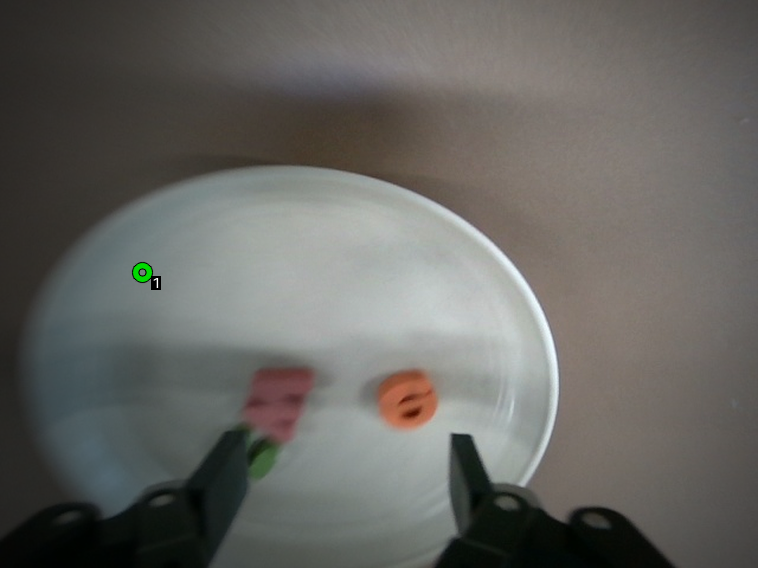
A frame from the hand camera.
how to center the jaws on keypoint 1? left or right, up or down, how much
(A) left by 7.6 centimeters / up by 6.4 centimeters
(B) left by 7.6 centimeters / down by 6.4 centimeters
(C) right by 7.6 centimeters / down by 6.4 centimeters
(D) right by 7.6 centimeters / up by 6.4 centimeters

A

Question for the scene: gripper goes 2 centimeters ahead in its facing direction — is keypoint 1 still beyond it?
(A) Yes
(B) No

B

